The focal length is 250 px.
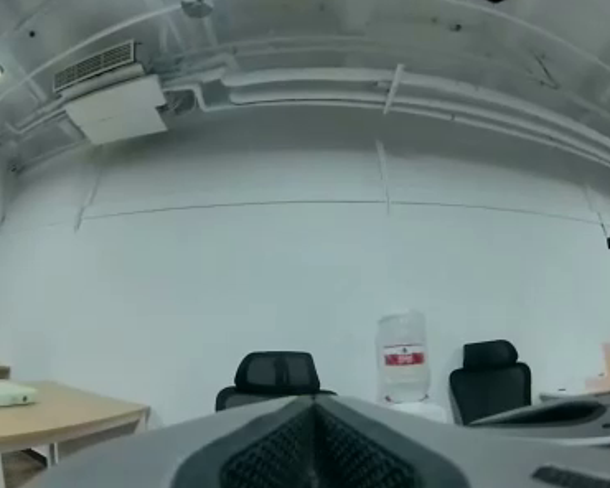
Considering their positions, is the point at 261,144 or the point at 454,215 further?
the point at 261,144

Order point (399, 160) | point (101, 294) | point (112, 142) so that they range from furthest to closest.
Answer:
point (112, 142) → point (399, 160) → point (101, 294)

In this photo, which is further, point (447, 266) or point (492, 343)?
point (447, 266)

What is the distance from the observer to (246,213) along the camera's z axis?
62.64 inches

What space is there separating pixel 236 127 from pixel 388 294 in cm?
173.0

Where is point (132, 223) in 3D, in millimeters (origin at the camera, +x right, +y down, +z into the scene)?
(-1232, -176, 1607)

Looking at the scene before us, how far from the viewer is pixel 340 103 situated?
1.545 meters

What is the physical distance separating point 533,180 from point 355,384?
226.8 centimetres

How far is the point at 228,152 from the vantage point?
1.840 m

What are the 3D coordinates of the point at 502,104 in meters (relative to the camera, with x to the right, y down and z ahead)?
(1.343, -1.017, 1.377)

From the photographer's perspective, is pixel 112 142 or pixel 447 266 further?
pixel 112 142

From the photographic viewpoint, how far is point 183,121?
2060 mm

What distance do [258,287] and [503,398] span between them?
1.489 m

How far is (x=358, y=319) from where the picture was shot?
128.5cm

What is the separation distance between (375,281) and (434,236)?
51.6 cm

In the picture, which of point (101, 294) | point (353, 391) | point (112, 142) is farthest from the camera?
point (112, 142)

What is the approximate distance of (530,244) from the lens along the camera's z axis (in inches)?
57.55

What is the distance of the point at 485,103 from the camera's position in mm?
1438

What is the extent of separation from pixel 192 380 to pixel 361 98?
1.958m

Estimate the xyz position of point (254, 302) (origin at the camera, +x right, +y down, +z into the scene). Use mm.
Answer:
(-281, 322, 1341)

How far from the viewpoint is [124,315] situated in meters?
1.324

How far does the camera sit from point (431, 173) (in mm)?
1710

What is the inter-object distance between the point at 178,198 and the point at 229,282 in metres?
0.769
